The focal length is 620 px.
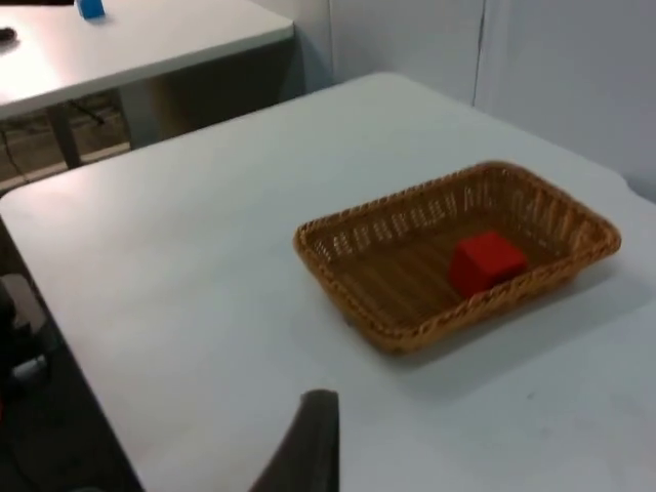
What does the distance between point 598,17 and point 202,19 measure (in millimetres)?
884

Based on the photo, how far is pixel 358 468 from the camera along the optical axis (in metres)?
0.496

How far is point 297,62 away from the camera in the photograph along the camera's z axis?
54.23 inches

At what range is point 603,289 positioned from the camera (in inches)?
25.59

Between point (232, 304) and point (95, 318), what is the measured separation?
13.8 centimetres

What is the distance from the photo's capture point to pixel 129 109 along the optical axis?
1.291 meters

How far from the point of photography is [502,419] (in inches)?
20.81

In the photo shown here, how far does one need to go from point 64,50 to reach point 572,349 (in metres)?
1.108

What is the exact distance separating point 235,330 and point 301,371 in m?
0.088

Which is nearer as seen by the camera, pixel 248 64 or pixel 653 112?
pixel 653 112

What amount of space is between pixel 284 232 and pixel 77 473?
3.022 feet

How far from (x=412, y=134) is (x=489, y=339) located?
423 millimetres

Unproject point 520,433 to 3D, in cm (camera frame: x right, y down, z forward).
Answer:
(15.9, 14.0, 51.7)

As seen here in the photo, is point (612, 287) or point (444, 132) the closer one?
point (612, 287)

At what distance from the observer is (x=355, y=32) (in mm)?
1165

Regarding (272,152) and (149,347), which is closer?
(149,347)

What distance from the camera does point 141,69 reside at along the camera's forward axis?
117.3 cm

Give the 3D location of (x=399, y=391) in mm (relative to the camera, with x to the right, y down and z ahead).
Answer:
(64, 114, 556)

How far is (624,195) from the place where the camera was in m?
0.784

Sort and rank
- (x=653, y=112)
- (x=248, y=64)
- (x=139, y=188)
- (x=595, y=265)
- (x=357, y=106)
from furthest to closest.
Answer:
(x=248, y=64) → (x=357, y=106) → (x=139, y=188) → (x=653, y=112) → (x=595, y=265)

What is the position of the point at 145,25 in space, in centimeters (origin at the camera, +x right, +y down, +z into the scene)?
(-38.8, -51.0, 134.7)

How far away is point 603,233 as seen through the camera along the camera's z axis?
0.630 metres

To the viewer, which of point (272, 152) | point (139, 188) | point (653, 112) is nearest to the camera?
point (653, 112)
